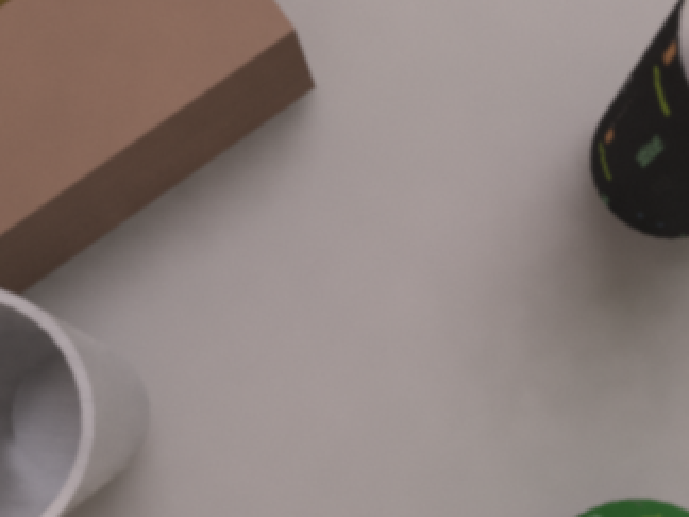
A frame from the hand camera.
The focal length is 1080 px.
What's the distance to pixel (434,356) from the camera position? In centimetres, please. Round it. Spell it out. -> thirty-five centimetres
depth of the block at (81,101)
In centimetres, please. Round it. Spell it out. -> thirty-one centimetres
Looking at this photo, what's the depth of pixel (313,192)? In centimetres, please. Round it. Spell it out. -> thirty-six centimetres
What's the camera depth reading for pixel (575,441)? In centimetres, please. Round it. Spell it out. -> thirty-five centimetres
Tell me how far it is between the block at (81,101) and pixel (575,441). In centimetres, please. Round it. Spell it out. -> nineteen centimetres
how far pixel (553,473) from pixel (609,11)
In centimetres, please. Round it. Spell it out. -> sixteen centimetres
